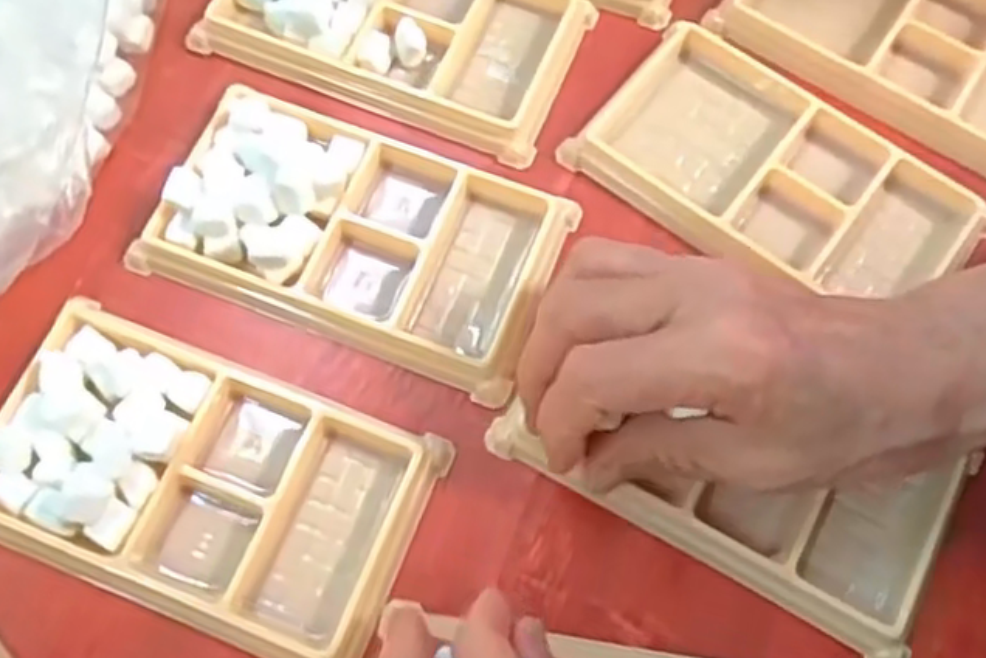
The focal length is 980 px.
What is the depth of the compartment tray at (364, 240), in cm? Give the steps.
Opposite edges: (173, 167), (535, 306)
Actual size ≈ 13.2 cm
Size in the image = √((535 - 173)² + (306 - 167)²) = 388 px
Depth = focal length × actual size / size in the image = 980 × 13.2 / 388 = 33.3 cm
